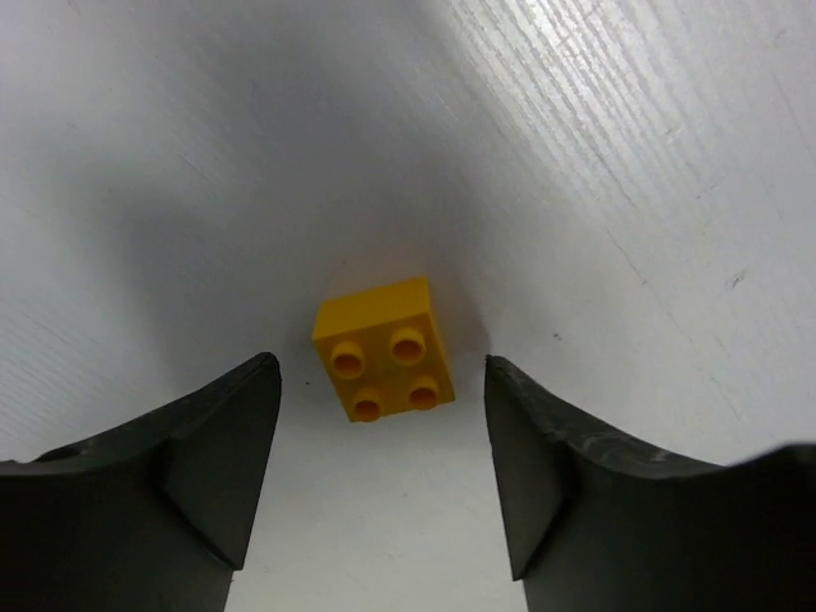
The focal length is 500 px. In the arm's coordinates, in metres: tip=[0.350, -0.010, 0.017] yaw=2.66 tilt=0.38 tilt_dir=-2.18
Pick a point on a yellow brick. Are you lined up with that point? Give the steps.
Yellow brick: pixel (385, 351)
Where the gripper would land: (380, 367)
Error right in the picture ≈ 0.002 m
Error up in the picture ≈ 0.014 m
Picture right, in the arm's axes = (cos(yaw), sin(yaw)) = (cos(2.66), sin(2.66)) = (-0.886, 0.463)
Picture up, in the arm's axes = (-sin(yaw), cos(yaw)) = (-0.463, -0.886)
Move = error right · picture right + error up · picture up = 0.002 · (-0.886, 0.463) + 0.014 · (-0.463, -0.886) = (-0.008, -0.011) m
Goal = tip + move = (0.350, -0.010) + (-0.008, -0.011) = (0.342, -0.021) m
Length of the move = √((-0.008)² + (-0.011)²) = 0.014 m
Lined up (within 0.02 m)? 0.014 < 0.02, so yes
